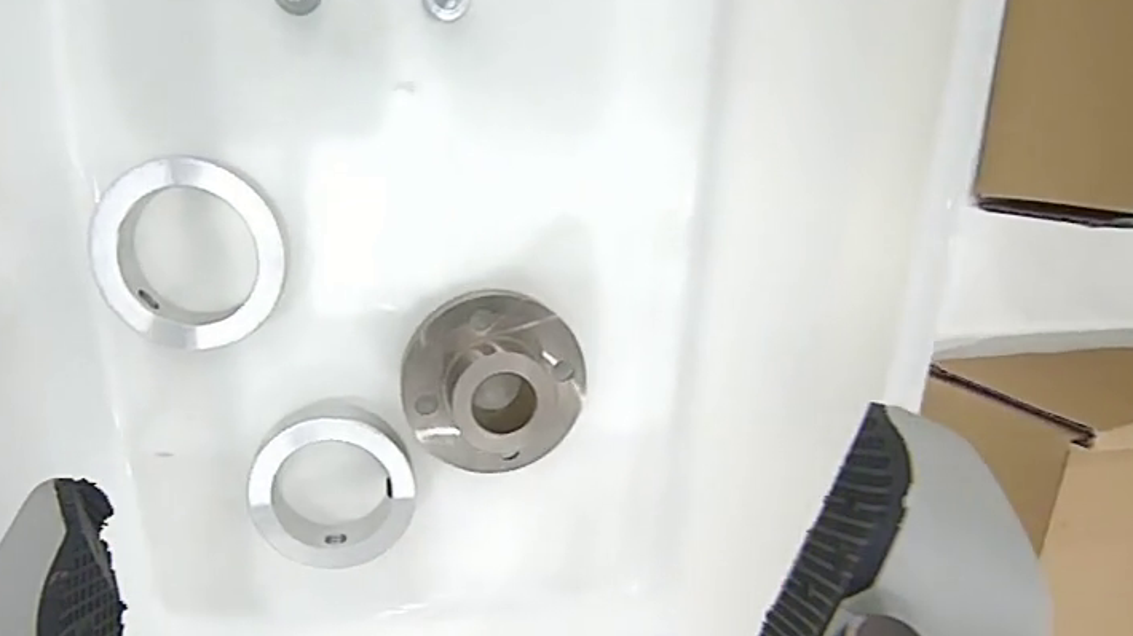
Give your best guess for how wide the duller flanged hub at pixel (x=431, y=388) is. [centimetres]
5.5
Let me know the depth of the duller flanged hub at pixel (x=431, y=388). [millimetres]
224
